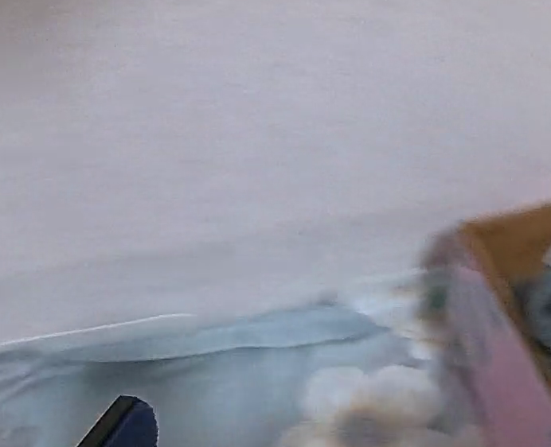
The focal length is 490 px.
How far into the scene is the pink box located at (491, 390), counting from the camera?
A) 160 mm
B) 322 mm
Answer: B) 322 mm
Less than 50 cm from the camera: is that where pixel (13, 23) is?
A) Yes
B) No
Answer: A) Yes
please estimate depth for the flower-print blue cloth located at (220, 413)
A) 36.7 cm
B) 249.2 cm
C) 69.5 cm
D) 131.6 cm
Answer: A) 36.7 cm
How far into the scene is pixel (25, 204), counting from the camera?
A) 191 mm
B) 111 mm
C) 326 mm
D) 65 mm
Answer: C) 326 mm
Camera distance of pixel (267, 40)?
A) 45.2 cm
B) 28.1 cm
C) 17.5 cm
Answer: B) 28.1 cm
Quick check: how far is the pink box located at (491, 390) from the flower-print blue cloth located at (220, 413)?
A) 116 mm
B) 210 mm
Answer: B) 210 mm
